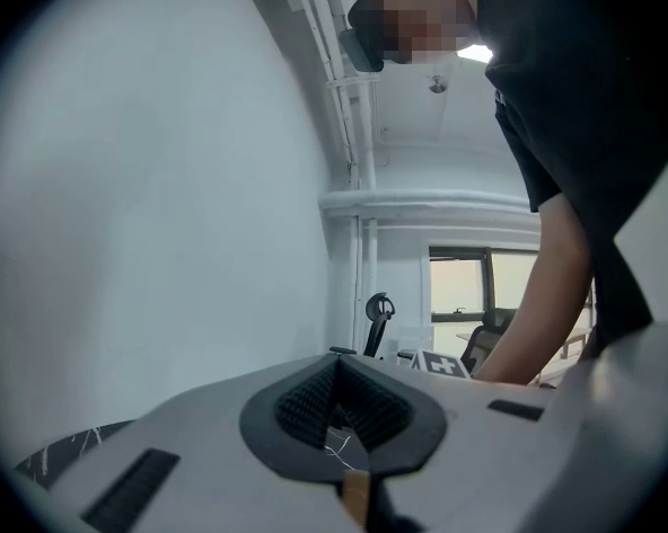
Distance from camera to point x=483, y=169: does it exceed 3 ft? yes
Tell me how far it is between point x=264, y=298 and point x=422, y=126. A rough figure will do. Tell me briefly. roughly 9 ft
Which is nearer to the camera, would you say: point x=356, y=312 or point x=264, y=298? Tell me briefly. It's point x=264, y=298.
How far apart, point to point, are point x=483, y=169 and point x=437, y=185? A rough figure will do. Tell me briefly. Around 3 ft.
